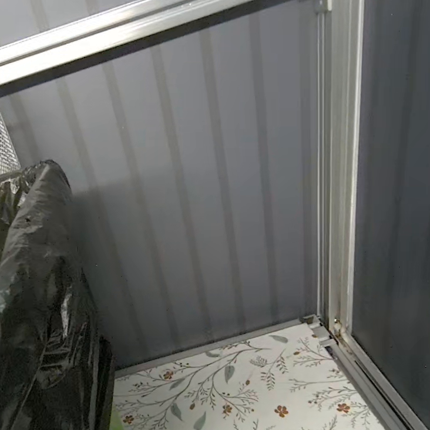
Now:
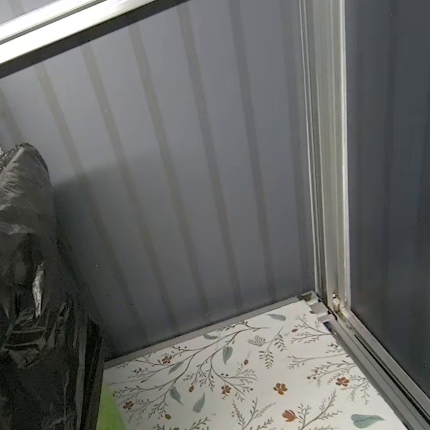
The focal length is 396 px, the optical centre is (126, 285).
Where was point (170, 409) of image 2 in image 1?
[171, 425]
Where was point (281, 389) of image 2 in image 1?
[282, 412]
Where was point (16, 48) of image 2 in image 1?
[38, 63]
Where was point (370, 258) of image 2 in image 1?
[375, 286]
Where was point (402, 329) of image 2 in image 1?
[403, 358]
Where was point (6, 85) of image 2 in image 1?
[26, 97]
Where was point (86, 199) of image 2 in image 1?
[98, 213]
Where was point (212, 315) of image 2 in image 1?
[215, 333]
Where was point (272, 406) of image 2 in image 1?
[273, 429]
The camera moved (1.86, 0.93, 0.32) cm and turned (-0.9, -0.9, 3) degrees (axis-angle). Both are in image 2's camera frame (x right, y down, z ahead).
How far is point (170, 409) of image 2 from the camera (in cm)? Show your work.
Same point in image 1: (171, 425)
Lens distortion: small, but non-square pixels can throw off triangulation
Depth ≈ 55.4 cm
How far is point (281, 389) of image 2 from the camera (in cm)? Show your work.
Same point in image 1: (282, 412)
Lens distortion: small, but non-square pixels can throw off triangulation
Depth ≈ 51.8 cm
